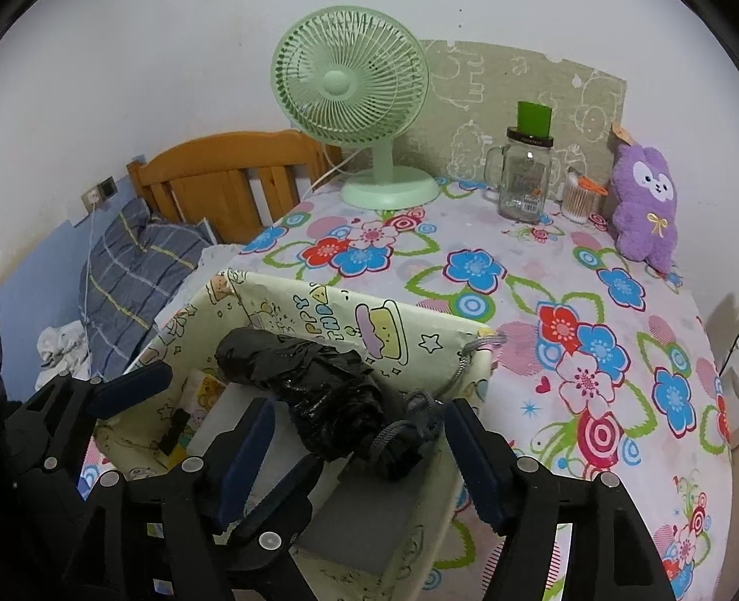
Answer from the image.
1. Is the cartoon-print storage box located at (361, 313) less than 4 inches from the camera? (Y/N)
N.
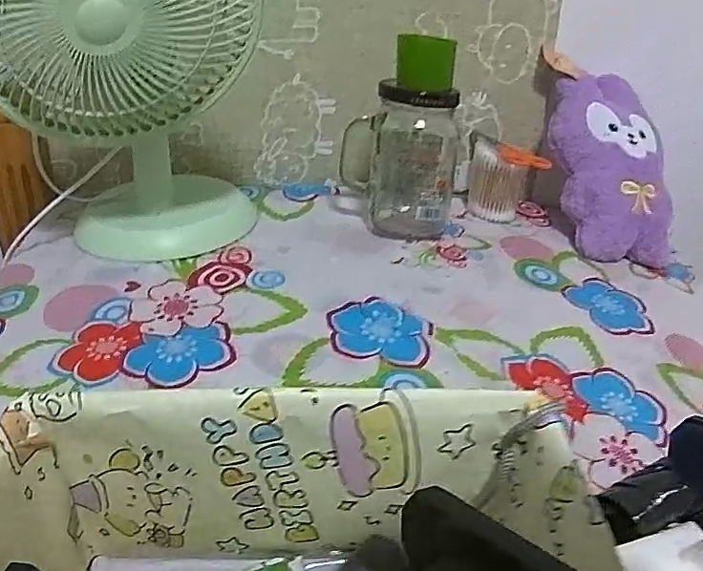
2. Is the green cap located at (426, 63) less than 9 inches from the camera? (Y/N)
N.
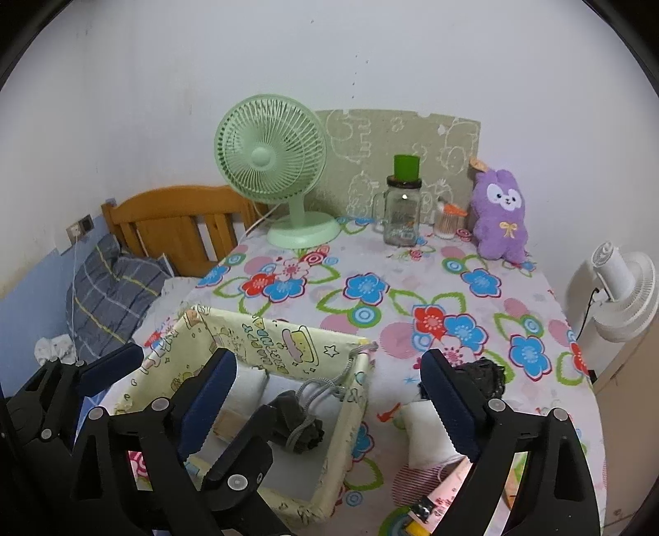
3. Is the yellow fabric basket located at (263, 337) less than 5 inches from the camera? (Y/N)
N.
